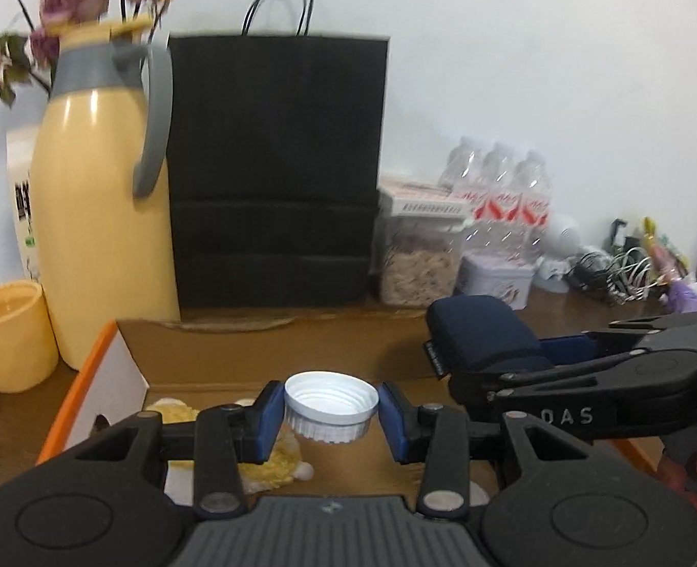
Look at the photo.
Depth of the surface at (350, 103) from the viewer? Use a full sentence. From where the picture was taken, the surface at (350, 103) is about 39.5 centimetres away.
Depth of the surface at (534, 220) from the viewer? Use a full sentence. From where the picture was taken, the surface at (534, 220) is about 56.4 centimetres away.
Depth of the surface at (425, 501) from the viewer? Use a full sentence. From where the picture was taken, the surface at (425, 501) is about 6.1 centimetres away.
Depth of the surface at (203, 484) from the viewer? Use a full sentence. From where the picture was taken, the surface at (203, 484) is about 6.3 centimetres away.
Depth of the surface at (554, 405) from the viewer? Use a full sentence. From where the picture was taken, the surface at (554, 405) is about 12.7 centimetres away.
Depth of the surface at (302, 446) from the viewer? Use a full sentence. From where the picture was taken, the surface at (302, 446) is about 26.2 centimetres away.
